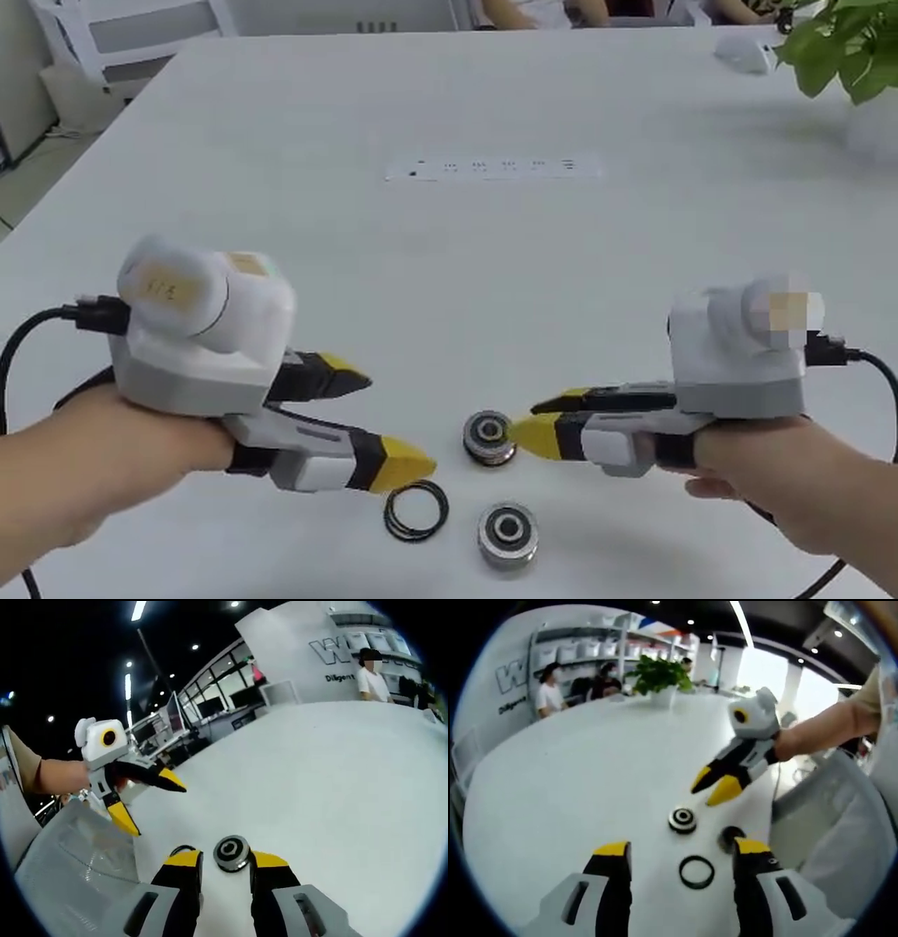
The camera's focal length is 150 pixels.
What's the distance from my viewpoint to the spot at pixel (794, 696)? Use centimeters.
314 cm
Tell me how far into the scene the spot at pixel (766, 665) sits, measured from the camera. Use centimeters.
314 cm
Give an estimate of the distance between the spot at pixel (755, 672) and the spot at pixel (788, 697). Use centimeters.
131 cm
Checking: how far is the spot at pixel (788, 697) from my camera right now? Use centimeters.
329 cm
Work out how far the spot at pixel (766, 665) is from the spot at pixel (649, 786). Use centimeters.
529 cm
